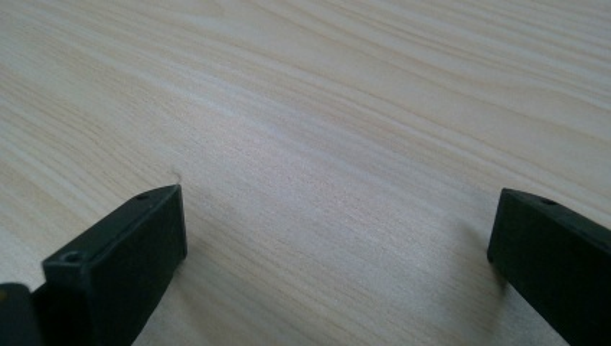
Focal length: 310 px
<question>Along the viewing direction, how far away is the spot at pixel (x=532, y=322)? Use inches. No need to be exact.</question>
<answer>Approximately 3 inches</answer>
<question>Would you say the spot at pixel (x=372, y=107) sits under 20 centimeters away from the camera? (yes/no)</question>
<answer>Yes</answer>
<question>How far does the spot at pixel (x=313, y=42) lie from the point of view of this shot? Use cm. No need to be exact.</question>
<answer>Approximately 14 centimeters</answer>
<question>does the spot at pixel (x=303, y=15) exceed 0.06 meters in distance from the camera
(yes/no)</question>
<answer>Yes</answer>
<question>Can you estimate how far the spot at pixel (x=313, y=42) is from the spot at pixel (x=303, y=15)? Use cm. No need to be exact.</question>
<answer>Approximately 2 centimeters</answer>
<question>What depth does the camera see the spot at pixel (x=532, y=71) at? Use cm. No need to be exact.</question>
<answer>Approximately 13 centimeters</answer>
